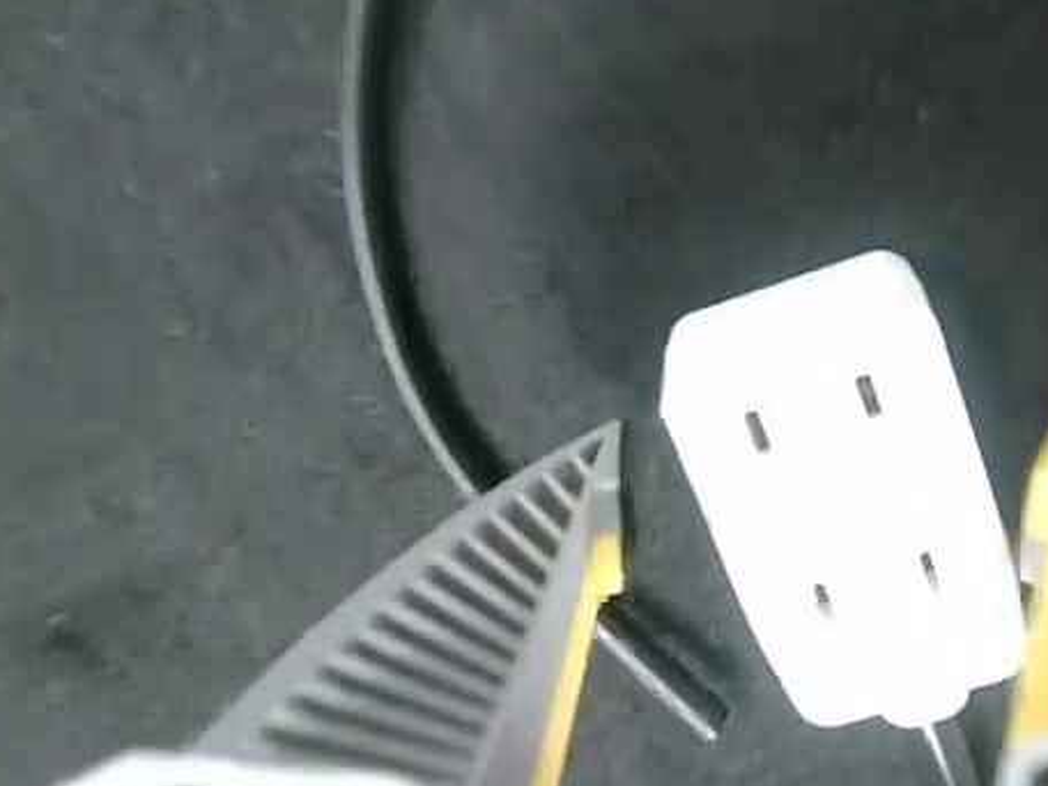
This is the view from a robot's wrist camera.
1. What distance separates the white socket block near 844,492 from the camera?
Approximately 11.6 cm.
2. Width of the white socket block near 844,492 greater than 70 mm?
No.
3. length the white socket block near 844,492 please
Somewhere around 5.5 cm.
